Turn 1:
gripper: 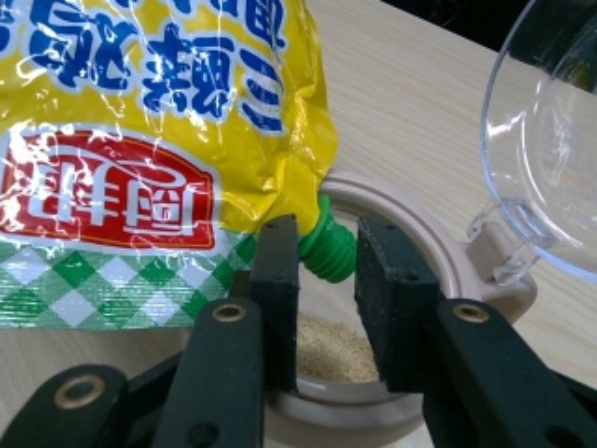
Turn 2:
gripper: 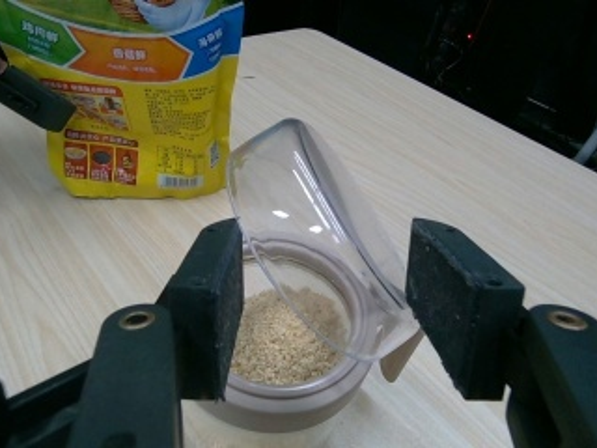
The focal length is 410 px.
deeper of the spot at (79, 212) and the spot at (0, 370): The spot at (79, 212).
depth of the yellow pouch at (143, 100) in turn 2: 27 cm.
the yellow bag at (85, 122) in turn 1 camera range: 10 cm.
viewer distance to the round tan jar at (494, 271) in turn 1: 11 cm.
